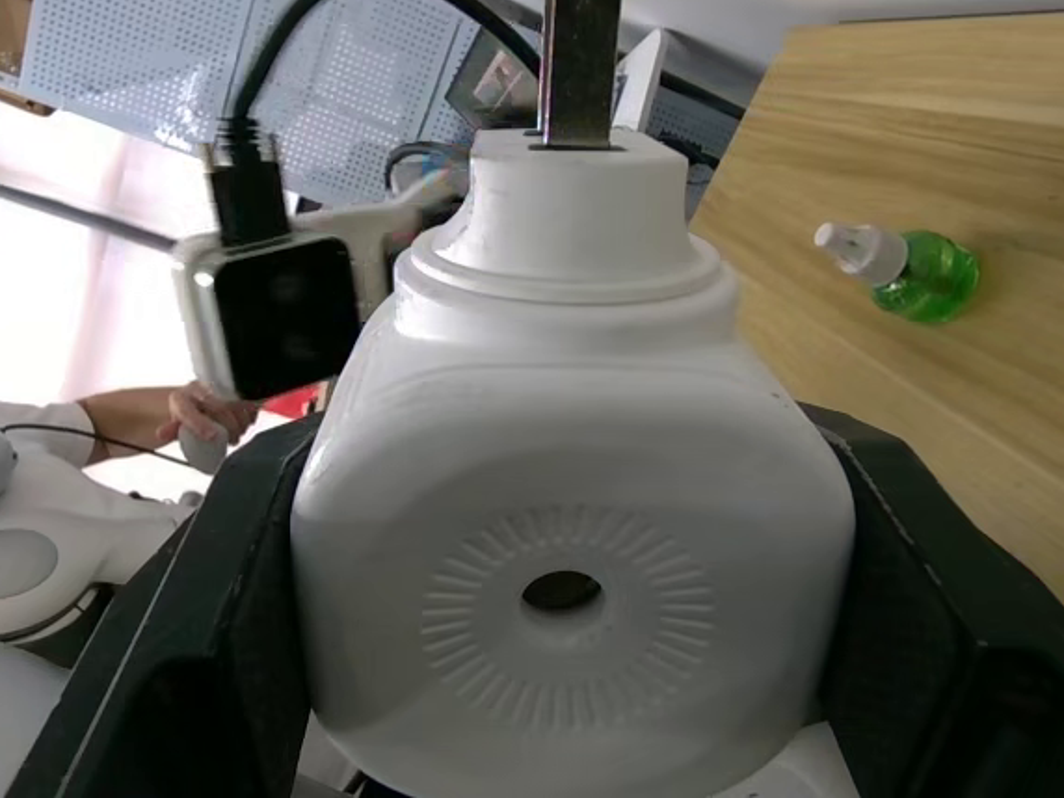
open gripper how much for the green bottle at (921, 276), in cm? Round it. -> Something like 4 cm.
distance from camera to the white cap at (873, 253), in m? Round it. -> Around 0.36 m.
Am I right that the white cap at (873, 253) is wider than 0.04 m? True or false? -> false
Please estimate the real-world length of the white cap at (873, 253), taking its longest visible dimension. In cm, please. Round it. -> 4 cm end to end.
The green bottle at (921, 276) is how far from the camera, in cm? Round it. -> Looks like 36 cm.
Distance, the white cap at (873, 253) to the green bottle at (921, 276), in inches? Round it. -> It's about 1 in.
